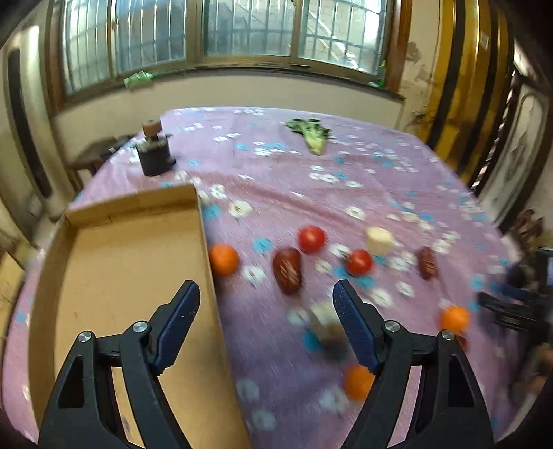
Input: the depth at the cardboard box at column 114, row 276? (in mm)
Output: approx. 188 millimetres
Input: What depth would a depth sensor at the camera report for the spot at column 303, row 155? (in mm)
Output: approx. 397 millimetres
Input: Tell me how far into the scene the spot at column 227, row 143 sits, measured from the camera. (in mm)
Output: approx. 416 millimetres
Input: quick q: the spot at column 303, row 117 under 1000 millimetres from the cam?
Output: yes
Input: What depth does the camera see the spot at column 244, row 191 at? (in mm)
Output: approx. 298 millimetres
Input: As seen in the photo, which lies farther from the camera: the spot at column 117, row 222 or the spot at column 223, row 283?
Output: the spot at column 117, row 222
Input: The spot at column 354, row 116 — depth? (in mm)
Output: approx. 1186 millimetres
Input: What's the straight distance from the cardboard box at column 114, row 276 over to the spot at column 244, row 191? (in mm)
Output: approx. 205 millimetres
